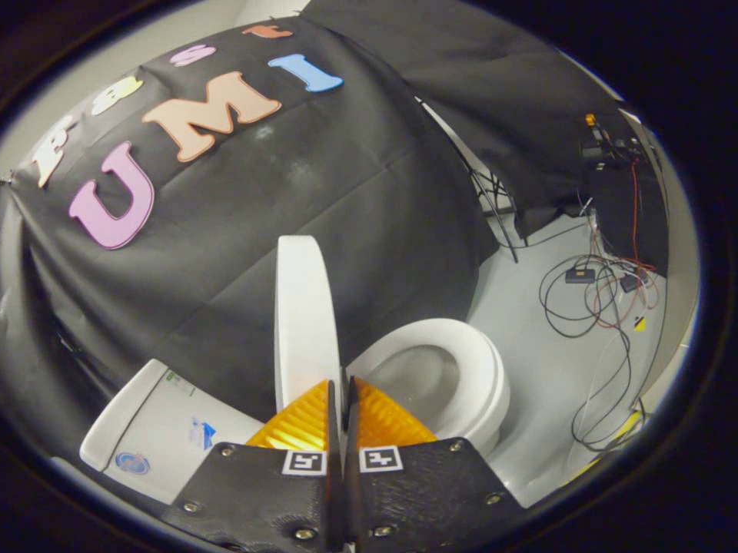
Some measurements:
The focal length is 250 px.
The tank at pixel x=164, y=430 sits 192 mm from the camera.
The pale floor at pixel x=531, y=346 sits 652 mm from the camera.
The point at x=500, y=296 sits 938 mm from the camera.
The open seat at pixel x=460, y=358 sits 325 mm from the camera.
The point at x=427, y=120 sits 825 mm from the camera.
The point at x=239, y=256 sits 612 mm from the camera.
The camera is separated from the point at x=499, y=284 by 1002 mm.
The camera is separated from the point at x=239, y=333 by 630 mm.
